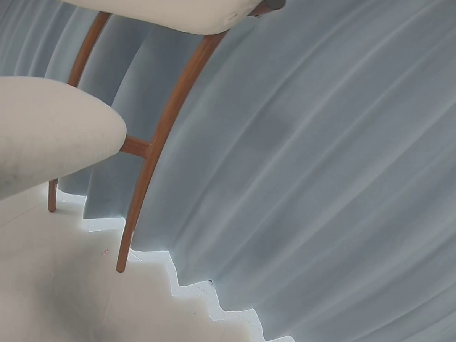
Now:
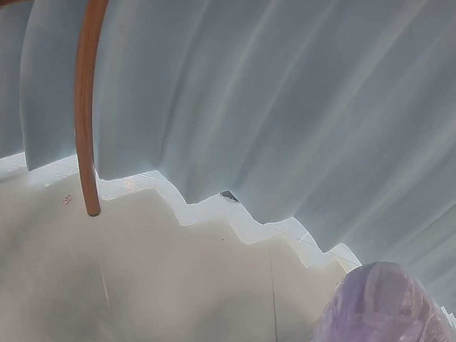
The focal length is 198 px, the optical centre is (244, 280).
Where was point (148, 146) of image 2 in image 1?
[167, 237]
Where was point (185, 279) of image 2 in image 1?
[161, 333]
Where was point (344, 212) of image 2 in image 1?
[285, 317]
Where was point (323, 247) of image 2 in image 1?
[266, 336]
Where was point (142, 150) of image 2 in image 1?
[162, 238]
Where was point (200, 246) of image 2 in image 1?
[178, 314]
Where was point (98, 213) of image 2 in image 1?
[122, 271]
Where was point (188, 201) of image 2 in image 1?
[180, 283]
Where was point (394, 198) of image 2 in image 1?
[334, 313]
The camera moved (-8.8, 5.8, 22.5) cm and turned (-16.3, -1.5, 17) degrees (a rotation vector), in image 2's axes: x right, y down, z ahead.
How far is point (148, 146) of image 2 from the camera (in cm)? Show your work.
Same point in image 1: (167, 237)
Lens distortion: too large to triangulate
Estimated depth ~ 36.1 cm
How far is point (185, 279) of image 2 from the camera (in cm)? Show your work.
Same point in image 1: (161, 333)
Lens distortion: too large to triangulate
Estimated depth ~ 34.4 cm
